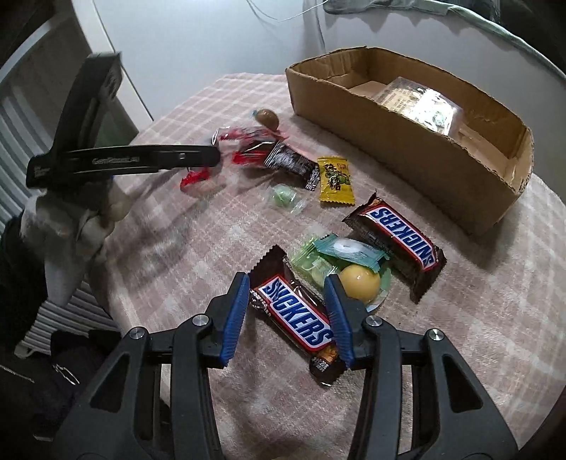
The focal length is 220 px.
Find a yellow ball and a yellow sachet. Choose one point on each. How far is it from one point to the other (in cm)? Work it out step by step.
Yellow ball: at (360, 283), depth ≈ 10.8 cm
Yellow sachet: at (335, 176), depth ≈ 17.4 cm
Difference in the image plane ≈ 7.1 cm
Depth difference = 17.4 - 10.8 = 6.6 cm
Straight-line distance = sqrt(difference in the image plane^2 + depth difference^2) = sqrt(7.1^2 + 6.6^2) = 9.7 cm
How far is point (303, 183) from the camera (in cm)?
18.6
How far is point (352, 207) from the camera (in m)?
0.164
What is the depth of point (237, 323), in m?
0.082
